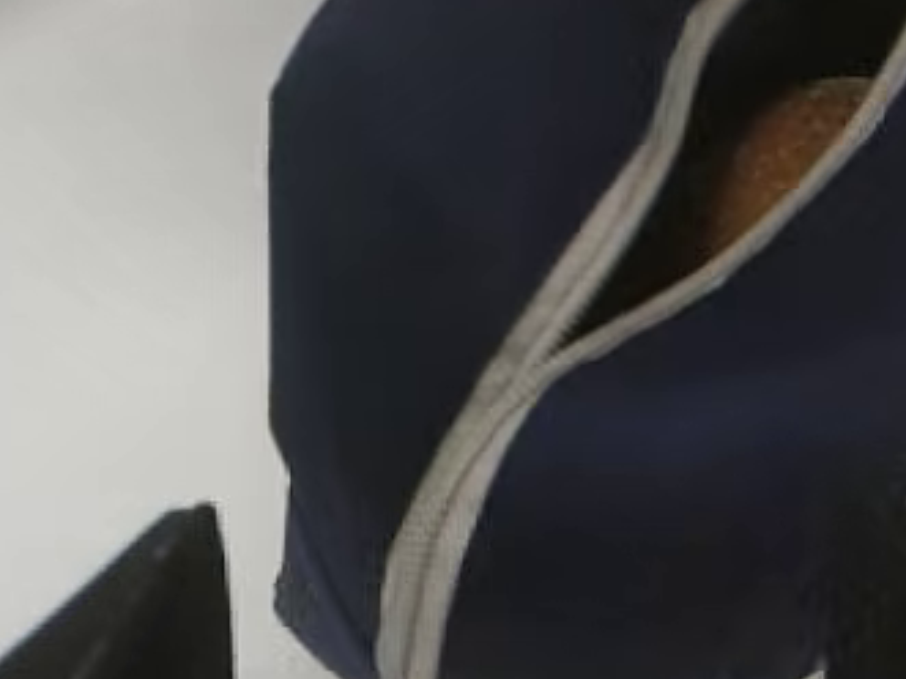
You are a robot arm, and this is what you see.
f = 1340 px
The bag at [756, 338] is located 3 in from the end effector's fingertips.
